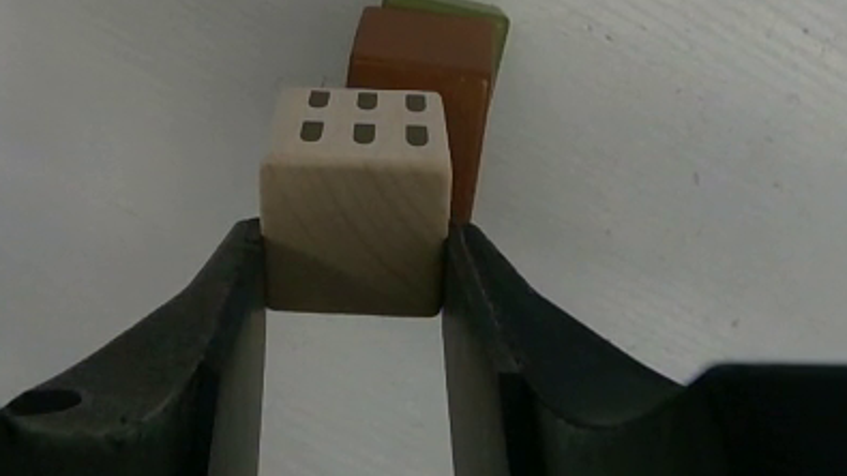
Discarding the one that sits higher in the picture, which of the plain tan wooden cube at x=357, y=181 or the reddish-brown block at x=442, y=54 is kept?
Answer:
The plain tan wooden cube.
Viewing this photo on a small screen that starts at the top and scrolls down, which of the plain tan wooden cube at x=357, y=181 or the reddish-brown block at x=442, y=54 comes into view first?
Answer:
The reddish-brown block.
